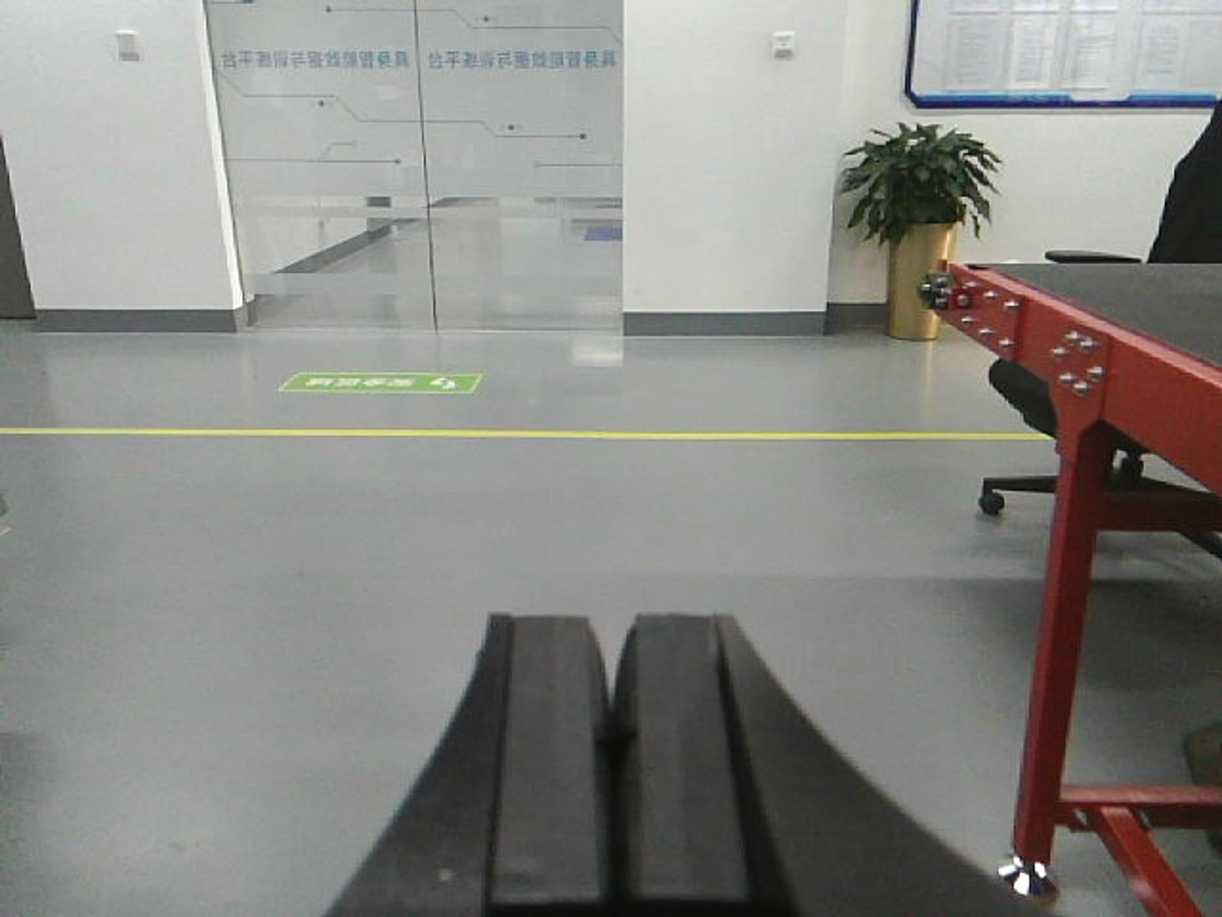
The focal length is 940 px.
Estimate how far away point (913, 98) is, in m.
4.30
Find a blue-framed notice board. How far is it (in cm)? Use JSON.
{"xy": [978, 52], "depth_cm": 423.1}
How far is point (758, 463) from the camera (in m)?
2.81
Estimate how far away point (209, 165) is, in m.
4.22
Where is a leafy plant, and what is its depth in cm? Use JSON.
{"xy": [923, 172], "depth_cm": 394.5}
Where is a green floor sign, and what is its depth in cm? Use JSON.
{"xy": [371, 383], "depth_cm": 365.8}
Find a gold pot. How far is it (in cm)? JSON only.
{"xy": [927, 243], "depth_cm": 418.1}
